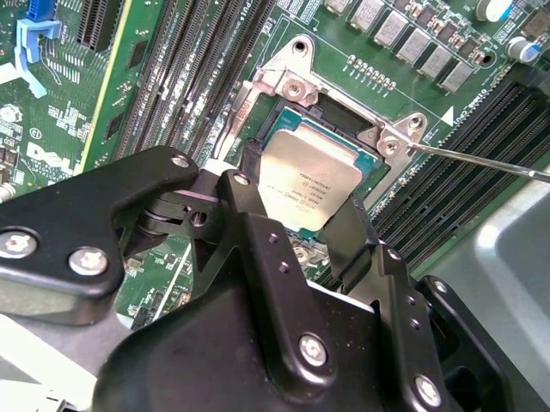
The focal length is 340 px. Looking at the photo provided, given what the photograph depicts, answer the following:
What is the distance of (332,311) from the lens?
0.085 meters

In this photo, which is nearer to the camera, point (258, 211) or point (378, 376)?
point (378, 376)

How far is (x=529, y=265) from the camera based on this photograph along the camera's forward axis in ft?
0.466

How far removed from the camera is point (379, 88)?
0.132 m

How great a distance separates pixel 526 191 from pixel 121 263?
171mm

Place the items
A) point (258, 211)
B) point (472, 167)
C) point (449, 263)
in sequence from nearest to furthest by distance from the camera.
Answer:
point (258, 211)
point (472, 167)
point (449, 263)

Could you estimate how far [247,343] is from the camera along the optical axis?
6.5cm

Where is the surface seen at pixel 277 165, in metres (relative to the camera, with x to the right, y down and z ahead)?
(0.001, -0.016, 0.143)

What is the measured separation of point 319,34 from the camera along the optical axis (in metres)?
0.123

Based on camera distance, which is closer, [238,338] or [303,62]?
[238,338]

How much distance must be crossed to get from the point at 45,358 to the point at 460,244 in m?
0.177

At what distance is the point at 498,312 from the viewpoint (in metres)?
0.142

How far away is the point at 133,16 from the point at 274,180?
7.9cm

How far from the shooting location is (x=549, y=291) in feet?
0.429

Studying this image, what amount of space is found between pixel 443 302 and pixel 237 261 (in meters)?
0.070

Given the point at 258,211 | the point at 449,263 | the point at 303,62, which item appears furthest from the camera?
the point at 449,263

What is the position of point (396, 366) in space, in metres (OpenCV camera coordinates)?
(0.026, 0.035, 0.072)

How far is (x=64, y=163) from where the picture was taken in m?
0.156

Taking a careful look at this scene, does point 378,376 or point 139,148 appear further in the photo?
point 139,148

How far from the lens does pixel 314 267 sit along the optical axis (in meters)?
0.185

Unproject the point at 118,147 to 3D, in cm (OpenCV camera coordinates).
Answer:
(-6.7, -2.4, 14.5)

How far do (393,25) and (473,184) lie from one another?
0.081 metres

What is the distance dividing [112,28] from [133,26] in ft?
0.095
